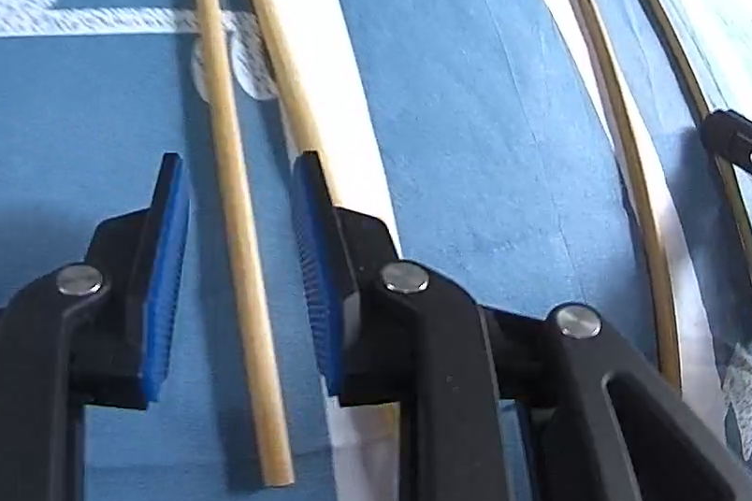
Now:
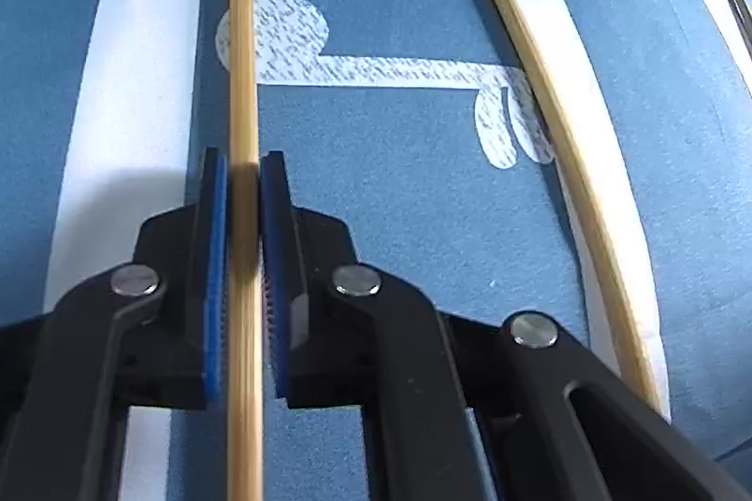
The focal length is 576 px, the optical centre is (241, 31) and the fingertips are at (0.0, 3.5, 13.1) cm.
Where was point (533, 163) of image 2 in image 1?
[251, 99]
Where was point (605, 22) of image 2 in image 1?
out of view
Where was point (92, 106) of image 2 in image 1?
out of view
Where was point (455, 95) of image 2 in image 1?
[174, 39]
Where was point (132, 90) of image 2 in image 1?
out of view
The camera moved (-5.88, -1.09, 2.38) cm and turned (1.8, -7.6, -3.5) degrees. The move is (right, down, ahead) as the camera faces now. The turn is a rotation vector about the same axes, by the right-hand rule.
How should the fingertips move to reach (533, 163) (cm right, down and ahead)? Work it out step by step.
Same point in image 1: (251, 99)
Lens distortion: too large to triangulate
Depth by eye ≈ 14.6 cm
Right of the camera ≈ 8.3 cm
Down from the camera ≈ 3.8 cm
From the fingertips = (right, down, depth) − fingertips = (8.3, 3.8, 14.6) − (0.0, 3.5, 13.1) = (8.3, 0.3, 1.5) cm
Is that point where the fingertips would close? no
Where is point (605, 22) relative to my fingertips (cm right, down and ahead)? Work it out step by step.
Same point in image 1: out of view, so can't triangulate
Depth by eye ≈ 18.9 cm
Right of the camera ≈ 14.0 cm
Down from the camera ≈ -0.3 cm
From the fingertips = (right, down, depth) − fingertips = (14.0, -0.3, 18.9) − (0.0, 3.5, 13.1) = (14.0, -3.8, 5.8) cm
Is that point where the fingertips would close? no
